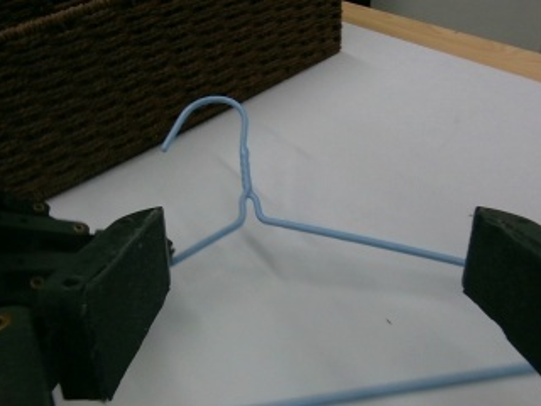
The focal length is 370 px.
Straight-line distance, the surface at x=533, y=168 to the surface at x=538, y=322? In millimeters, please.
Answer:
230mm
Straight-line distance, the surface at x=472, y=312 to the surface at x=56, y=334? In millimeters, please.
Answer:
198mm
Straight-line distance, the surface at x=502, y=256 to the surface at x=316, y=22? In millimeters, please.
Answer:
349mm
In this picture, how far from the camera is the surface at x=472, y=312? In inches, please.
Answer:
8in
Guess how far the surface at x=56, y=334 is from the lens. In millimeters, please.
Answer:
64mm
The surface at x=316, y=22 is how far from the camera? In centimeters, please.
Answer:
37cm
